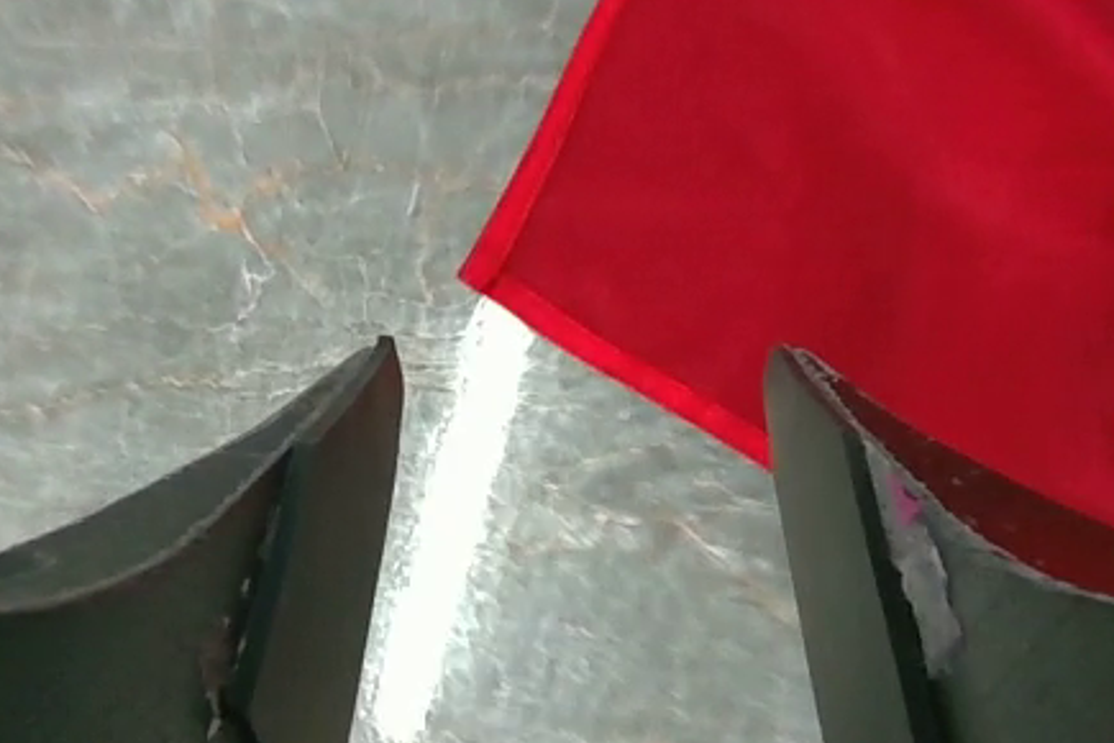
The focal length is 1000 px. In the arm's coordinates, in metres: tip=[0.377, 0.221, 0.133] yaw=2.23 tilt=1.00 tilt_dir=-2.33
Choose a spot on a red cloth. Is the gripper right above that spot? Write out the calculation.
Red cloth: pixel (989, 85)
Going straight down, the gripper lands at: (687, 359)
Gap right in the picture ~ 0.080 m
Gap up in the picture ~ 0.070 m
Picture right, in the arm's axes = (cos(yaw), sin(yaw)) = (cos(2.23), sin(2.23)) = (-0.612, 0.790)
Picture up, in the arm's axes = (-sin(yaw), cos(yaw)) = (-0.790, -0.612)
Move = gap right * picture right + gap up * picture up = 0.080 * (-0.612, 0.790) + 0.070 * (-0.790, -0.612) = (-0.104, 0.020) m
New position = tip + move = (0.377, 0.221) + (-0.104, 0.020) = (0.273, 0.241) m
Length of the move = sqrt((-0.104)**2 + 0.020**2) = 0.106 m
Lined up (within 0.02 m)? 0.106 >= 0.02, so no
